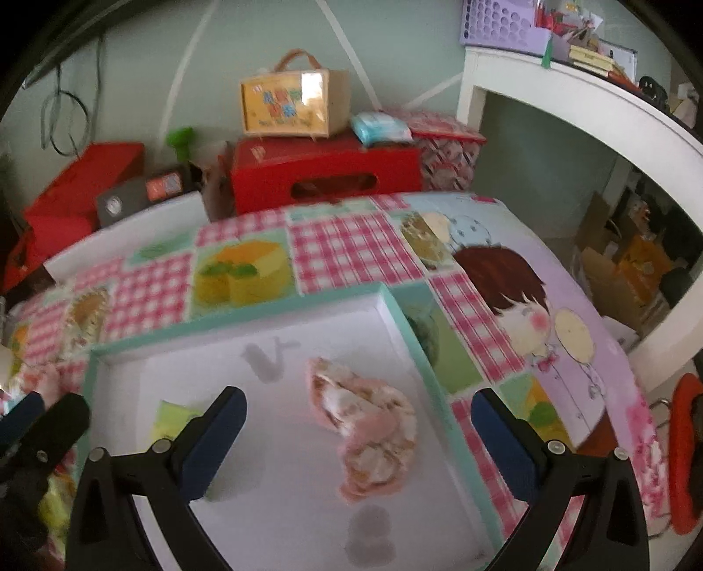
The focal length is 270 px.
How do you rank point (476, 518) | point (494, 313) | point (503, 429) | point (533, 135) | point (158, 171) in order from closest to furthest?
point (503, 429) < point (476, 518) < point (494, 313) < point (158, 171) < point (533, 135)

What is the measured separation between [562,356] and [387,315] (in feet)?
0.581

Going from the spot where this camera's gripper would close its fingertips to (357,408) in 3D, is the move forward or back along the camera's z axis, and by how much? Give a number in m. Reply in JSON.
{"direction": "forward", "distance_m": 0.023}

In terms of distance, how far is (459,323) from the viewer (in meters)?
0.234

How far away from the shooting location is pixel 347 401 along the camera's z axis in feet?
0.514

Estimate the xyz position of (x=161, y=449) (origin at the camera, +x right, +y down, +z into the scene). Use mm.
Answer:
(-60, 43, 59)

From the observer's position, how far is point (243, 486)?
5.56 inches

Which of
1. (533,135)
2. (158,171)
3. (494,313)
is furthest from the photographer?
(533,135)

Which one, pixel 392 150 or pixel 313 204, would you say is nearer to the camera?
pixel 313 204

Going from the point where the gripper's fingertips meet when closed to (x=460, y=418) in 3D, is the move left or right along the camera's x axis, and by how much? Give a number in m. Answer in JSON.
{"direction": "right", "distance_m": 0.076}

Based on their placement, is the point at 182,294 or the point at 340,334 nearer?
the point at 340,334

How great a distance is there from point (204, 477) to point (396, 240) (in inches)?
11.41

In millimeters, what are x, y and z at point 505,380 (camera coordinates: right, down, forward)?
(124, 59, 197)

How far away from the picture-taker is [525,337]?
220 millimetres

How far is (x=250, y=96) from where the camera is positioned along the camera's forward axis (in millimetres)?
380

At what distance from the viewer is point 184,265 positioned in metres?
0.270

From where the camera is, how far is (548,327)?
0.224m

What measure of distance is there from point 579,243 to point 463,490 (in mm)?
1642

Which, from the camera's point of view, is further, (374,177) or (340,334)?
(374,177)

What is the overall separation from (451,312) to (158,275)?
13.05 inches

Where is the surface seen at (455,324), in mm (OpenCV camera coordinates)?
(91, 13, 235)

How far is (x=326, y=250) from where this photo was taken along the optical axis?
28.9cm

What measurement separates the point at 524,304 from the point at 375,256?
0.556ft

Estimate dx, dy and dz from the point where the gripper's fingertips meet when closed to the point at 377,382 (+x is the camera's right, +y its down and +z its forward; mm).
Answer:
(13, 11, 43)

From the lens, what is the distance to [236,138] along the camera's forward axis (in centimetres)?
50.9

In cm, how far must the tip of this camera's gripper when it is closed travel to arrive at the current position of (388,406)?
4.2

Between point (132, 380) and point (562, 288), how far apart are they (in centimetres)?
46.9
